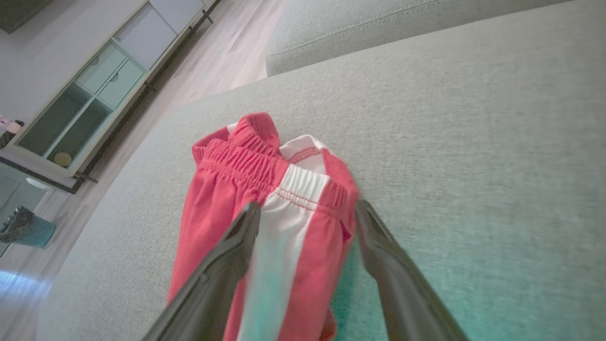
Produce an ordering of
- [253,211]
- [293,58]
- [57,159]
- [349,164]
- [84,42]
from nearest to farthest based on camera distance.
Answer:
[253,211] < [349,164] < [293,58] < [57,159] < [84,42]

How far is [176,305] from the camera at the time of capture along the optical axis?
0.200ft

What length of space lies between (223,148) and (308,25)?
38.5 cm

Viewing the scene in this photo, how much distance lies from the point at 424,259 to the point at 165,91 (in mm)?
2378

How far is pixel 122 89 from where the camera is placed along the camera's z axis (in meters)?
1.77

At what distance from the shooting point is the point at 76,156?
5.343 ft

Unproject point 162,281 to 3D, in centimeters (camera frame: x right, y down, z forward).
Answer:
(-12.6, 8.2, 20.7)

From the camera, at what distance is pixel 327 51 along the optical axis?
1.309ft

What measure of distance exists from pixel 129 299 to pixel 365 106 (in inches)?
11.20

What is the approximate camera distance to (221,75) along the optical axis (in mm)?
1497

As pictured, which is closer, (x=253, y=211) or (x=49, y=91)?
(x=253, y=211)

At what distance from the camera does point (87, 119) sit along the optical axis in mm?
1664

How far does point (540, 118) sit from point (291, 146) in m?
0.14

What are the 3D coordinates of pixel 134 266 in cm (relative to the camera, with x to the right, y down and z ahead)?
(-17.9, 8.2, 24.3)

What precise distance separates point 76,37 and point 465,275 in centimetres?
279.2

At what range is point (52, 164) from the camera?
144.6 cm

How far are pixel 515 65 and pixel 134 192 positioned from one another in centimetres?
44.0

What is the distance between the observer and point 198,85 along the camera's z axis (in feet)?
5.29

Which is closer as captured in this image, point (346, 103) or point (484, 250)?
point (484, 250)

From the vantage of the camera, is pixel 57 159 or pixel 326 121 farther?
pixel 57 159

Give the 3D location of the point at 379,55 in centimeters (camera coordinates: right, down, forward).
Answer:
(7.8, -13.7, 23.5)

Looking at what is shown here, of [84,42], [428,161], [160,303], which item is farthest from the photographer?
[84,42]

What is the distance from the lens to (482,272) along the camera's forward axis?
0.332ft
